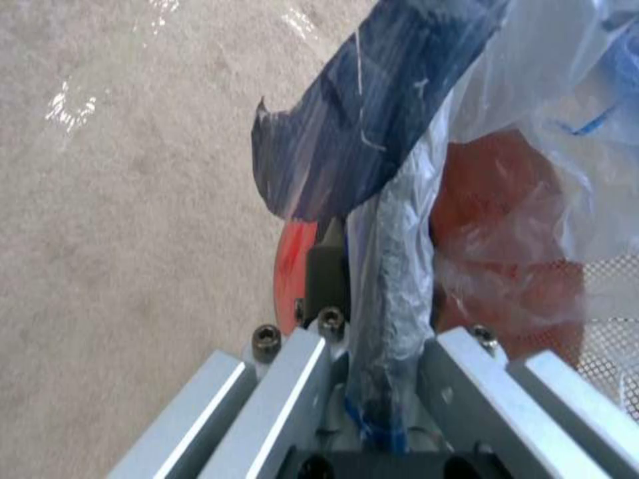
- Is pixel (x=292, y=80) further away from the camera than pixel (x=142, y=198)?
a) Yes
b) No
- a)
- What's the depth of pixel (x=184, y=227) in this frame?
a) 19.7 cm
b) 41.6 cm
- b)
- Distance of pixel (x=174, y=369) from camera < 75 cm?
a) No
b) Yes
- b)
